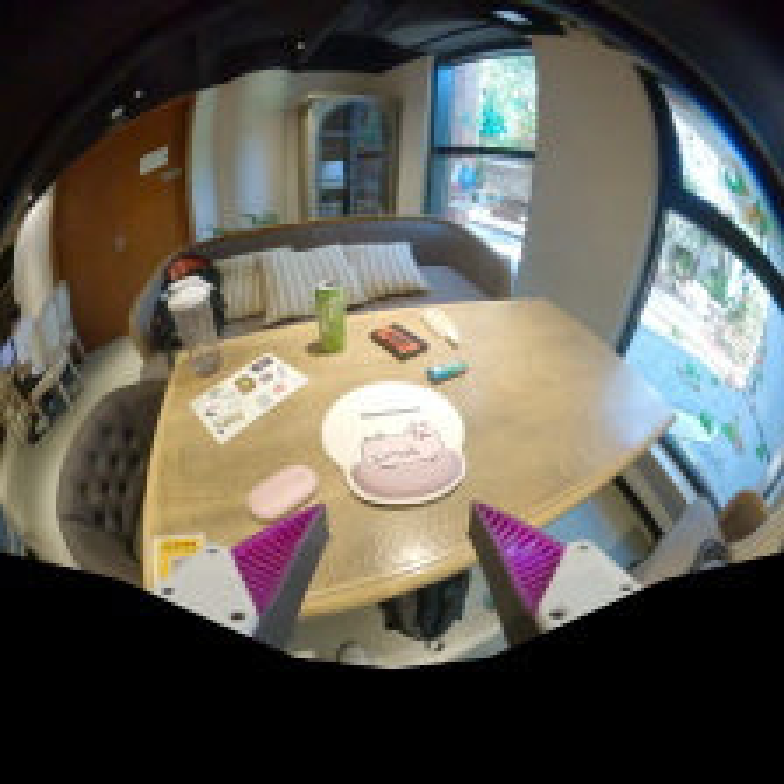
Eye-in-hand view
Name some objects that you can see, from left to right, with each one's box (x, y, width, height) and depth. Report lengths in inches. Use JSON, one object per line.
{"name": "white plastic object", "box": [154, 542, 105, 95], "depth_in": 2.8}
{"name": "black backpack", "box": [154, 256, 74, 112], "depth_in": 41.0}
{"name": "yellow card", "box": [154, 536, 52, 52], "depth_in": 11.6}
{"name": "clear plastic bottle", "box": [168, 276, 52, 102], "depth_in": 18.3}
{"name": "white plastic object", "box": [168, 276, 46, 36], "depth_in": 18.4}
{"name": "white sticker sheet", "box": [189, 354, 123, 90], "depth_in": 22.2}
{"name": "striped pillow", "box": [217, 252, 49, 70], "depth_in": 52.1}
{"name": "striped pillow", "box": [259, 245, 109, 81], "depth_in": 50.2}
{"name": "green drink can", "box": [315, 280, 31, 74], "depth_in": 22.3}
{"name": "white cat mouse pad", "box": [322, 382, 144, 122], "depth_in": 18.6}
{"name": "striped pillow", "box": [343, 242, 87, 59], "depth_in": 56.7}
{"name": "pink mouse", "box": [360, 424, 84, 45], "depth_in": 18.6}
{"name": "black backpack", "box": [378, 570, 91, 78], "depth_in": 26.2}
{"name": "white plastic object", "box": [420, 308, 38, 38], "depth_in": 29.6}
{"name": "blue cylindrical tube", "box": [427, 360, 42, 25], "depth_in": 23.1}
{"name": "white plastic object", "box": [536, 539, 104, 91], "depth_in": 2.7}

